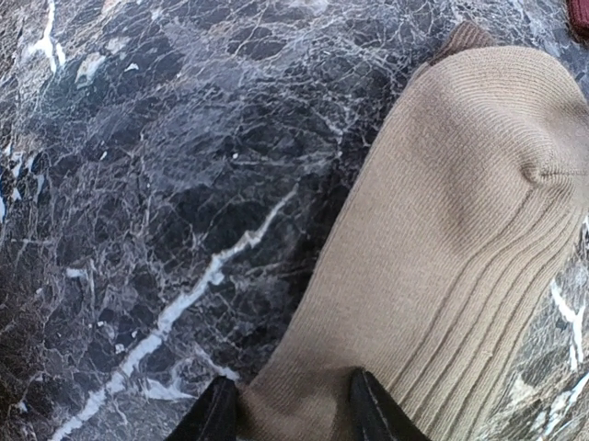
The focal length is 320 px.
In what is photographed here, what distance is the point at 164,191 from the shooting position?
0.327 ft

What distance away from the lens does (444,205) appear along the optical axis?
87 millimetres

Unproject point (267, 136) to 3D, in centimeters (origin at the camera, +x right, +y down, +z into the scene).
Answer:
(-0.6, -2.7, 9.8)

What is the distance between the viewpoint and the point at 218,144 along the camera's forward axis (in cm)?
9.9

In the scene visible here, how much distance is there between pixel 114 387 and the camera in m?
0.101

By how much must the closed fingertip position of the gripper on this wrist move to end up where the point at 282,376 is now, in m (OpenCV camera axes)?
(-0.003, -0.003, 0.001)

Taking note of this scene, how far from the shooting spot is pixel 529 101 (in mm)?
82

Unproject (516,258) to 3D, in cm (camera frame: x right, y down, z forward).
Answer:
(7.8, 1.3, 8.8)

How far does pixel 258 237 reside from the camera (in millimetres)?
98

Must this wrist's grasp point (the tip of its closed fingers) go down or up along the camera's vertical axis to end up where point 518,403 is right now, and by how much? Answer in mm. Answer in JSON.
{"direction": "down", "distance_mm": 26}

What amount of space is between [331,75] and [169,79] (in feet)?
0.187

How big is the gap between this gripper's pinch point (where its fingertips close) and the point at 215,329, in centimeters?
3.1

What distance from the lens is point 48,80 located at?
0.102 m

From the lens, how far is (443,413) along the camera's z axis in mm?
89

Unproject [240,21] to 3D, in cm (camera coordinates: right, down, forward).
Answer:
(-1.7, -7.3, 9.9)

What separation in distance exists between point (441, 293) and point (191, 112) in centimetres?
10.1

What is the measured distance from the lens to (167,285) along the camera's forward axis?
100 mm

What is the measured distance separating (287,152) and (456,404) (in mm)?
107

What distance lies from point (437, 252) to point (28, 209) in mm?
156

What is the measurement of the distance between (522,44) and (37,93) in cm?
21.4

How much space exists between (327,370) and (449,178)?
7.0 centimetres

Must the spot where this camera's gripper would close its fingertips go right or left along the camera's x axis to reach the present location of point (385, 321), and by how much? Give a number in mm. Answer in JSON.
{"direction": "right", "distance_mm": 28}
